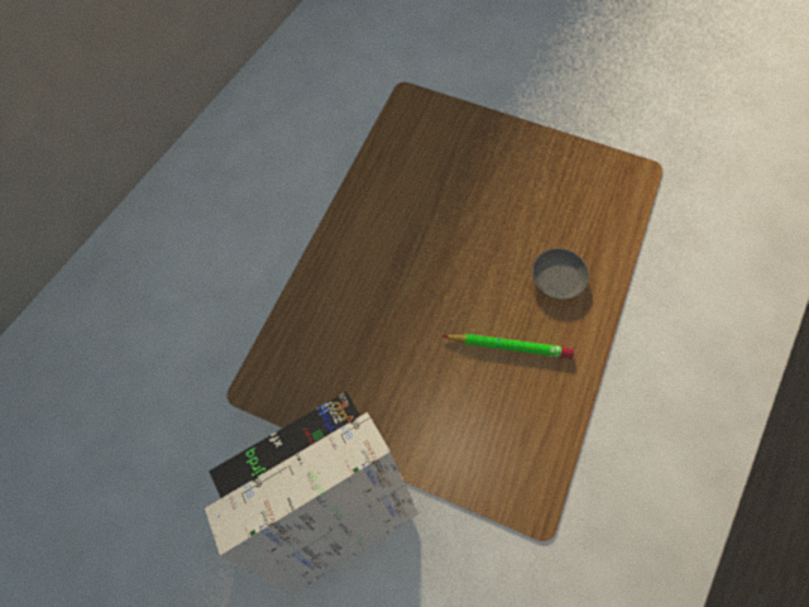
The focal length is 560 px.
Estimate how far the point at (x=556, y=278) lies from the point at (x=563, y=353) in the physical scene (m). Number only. 0.09
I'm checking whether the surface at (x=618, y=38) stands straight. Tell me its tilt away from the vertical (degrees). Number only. 90
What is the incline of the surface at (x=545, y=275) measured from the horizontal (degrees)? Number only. 1
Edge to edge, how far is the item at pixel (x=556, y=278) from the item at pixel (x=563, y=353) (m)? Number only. 0.05
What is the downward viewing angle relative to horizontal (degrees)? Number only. 68
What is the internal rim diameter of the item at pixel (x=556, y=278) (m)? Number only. 0.06
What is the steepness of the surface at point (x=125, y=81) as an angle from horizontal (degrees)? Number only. 90
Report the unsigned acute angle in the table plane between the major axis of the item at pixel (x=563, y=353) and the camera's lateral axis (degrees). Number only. 8
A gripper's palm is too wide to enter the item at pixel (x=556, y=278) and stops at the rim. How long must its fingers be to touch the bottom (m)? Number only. 0.01
